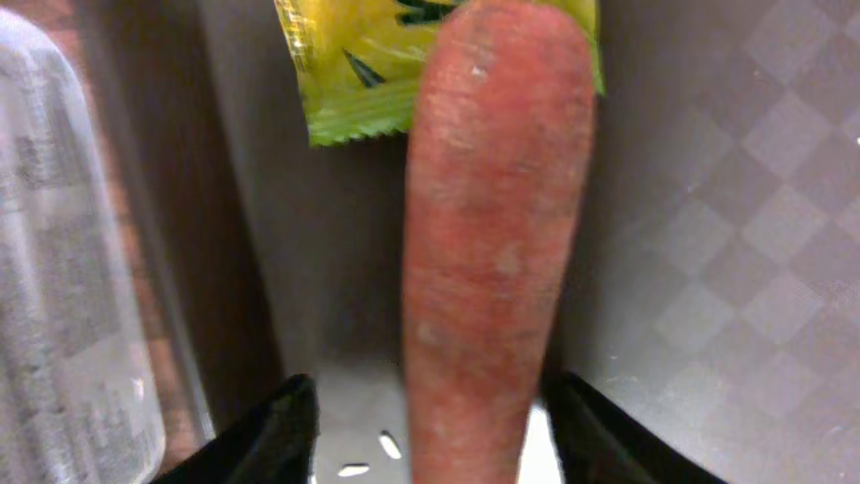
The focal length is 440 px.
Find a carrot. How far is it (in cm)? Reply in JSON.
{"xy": [503, 129], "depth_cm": 5.8}
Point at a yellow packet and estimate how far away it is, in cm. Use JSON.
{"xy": [359, 41], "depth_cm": 7.8}
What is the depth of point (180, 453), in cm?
10.8
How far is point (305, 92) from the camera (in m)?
0.081
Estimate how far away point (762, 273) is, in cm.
8.9
